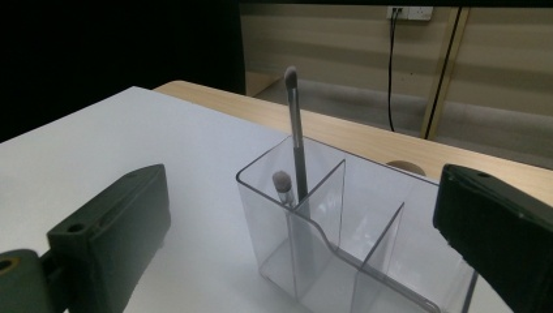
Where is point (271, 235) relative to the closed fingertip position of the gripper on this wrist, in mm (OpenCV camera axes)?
(-11, 43, 65)

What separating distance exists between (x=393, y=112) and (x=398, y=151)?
1.26 m

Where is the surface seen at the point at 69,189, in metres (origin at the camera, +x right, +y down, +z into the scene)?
(-0.246, 0.041, 0.335)

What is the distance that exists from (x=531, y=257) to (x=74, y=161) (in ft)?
1.52

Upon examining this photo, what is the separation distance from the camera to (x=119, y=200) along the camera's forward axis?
0.225 feet

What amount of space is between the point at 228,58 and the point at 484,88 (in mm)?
1083

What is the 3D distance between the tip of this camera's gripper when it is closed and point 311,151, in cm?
9.0

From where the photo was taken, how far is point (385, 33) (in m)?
1.24

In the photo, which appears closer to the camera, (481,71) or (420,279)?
(420,279)

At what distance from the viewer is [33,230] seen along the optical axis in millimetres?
288

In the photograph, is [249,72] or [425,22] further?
[249,72]

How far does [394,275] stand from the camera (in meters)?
0.20

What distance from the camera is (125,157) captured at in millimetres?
380

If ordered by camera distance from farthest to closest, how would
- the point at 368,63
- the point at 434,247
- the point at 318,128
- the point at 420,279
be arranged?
1. the point at 368,63
2. the point at 318,128
3. the point at 420,279
4. the point at 434,247

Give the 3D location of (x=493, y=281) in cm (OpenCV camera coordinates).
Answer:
(5.5, 3.2, 7.1)

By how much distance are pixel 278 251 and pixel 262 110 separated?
0.35m

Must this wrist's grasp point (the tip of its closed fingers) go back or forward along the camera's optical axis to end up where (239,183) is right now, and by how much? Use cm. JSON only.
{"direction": "forward", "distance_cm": 5.5}

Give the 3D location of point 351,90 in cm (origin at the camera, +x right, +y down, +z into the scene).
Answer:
(44.3, -38.3, 166.2)

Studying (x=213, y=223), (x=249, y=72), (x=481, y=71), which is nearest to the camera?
(x=213, y=223)

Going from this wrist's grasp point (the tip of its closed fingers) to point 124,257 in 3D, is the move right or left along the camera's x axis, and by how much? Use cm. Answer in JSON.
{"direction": "left", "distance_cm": 4.5}

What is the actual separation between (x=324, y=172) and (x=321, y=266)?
0.223 feet

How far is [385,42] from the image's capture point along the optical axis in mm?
1262

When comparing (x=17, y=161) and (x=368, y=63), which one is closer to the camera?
(x=17, y=161)

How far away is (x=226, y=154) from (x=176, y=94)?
0.30 m

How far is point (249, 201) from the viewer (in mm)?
174

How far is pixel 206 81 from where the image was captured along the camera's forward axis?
1.20 m

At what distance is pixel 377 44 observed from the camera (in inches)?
50.69
